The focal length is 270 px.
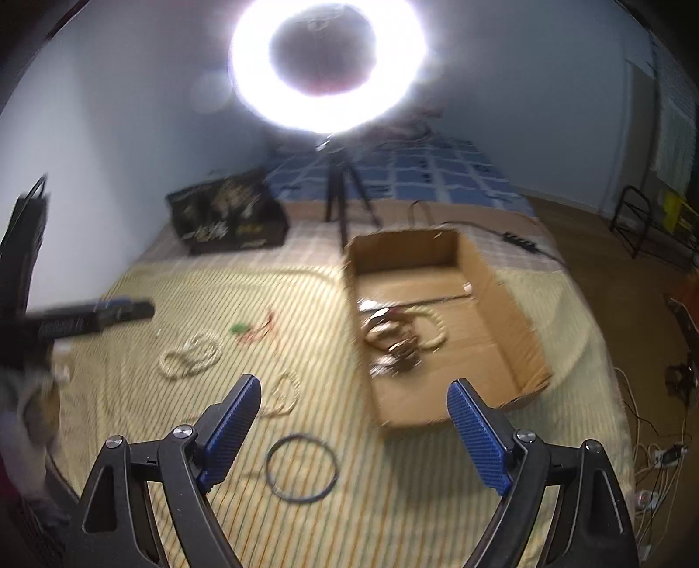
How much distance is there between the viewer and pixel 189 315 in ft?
1.218

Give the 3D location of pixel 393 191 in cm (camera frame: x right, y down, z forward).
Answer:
(11.1, -29.7, 66.7)

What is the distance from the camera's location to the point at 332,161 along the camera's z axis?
0.395m

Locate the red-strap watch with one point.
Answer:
[389, 337]

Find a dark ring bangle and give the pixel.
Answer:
(302, 468)

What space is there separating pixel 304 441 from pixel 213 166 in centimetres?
92.8

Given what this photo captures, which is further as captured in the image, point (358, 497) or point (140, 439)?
point (140, 439)

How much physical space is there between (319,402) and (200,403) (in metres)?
0.146

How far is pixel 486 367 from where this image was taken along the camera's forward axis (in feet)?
0.871

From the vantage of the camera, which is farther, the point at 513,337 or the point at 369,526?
the point at 513,337

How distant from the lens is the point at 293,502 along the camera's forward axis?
0.631ft

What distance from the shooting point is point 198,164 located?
0.694 meters

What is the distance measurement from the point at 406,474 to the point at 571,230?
5.350 ft

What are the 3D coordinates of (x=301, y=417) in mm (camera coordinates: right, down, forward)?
(-51, 117, 255)

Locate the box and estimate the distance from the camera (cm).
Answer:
[503,306], 27.7 cm

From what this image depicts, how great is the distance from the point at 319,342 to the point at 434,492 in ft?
0.695

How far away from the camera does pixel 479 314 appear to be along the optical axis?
0.324 m

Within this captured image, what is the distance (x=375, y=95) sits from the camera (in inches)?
11.73

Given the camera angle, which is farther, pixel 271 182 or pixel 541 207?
pixel 541 207

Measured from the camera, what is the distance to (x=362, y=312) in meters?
0.341

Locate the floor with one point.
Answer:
(655, 437)
